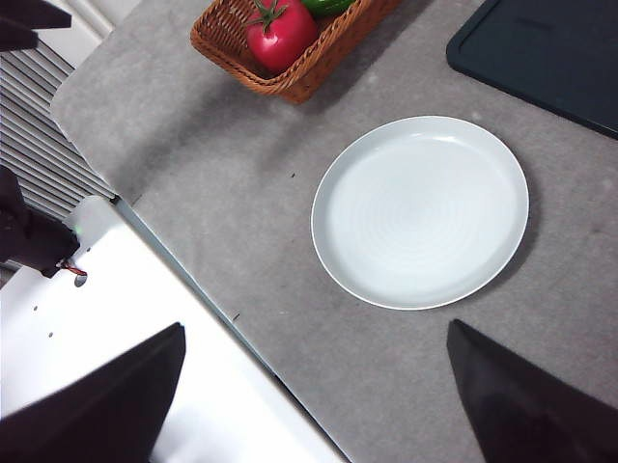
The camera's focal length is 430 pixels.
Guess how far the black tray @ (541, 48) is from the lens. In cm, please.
40.6 centimeters
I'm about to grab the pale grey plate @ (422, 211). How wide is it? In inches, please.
7.3 inches
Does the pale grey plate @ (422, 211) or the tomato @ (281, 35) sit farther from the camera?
The tomato
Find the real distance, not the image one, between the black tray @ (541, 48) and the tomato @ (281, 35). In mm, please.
251 millimeters
